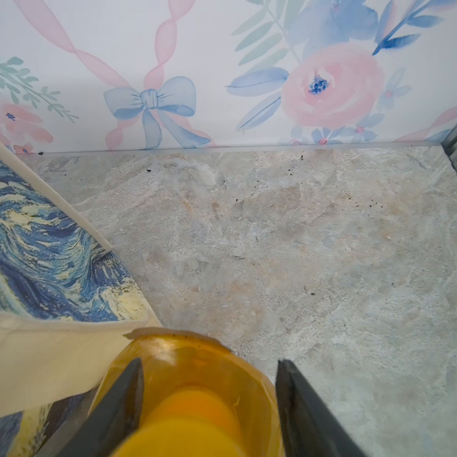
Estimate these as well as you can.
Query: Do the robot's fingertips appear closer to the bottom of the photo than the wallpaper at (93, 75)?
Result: Yes.
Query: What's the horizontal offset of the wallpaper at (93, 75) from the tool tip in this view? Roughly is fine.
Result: 184 millimeters left.
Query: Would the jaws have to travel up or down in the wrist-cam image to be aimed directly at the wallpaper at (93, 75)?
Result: Up.
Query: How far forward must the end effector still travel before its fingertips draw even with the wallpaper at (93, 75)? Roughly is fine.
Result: 367 millimeters.
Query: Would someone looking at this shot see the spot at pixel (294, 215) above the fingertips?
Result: Yes.
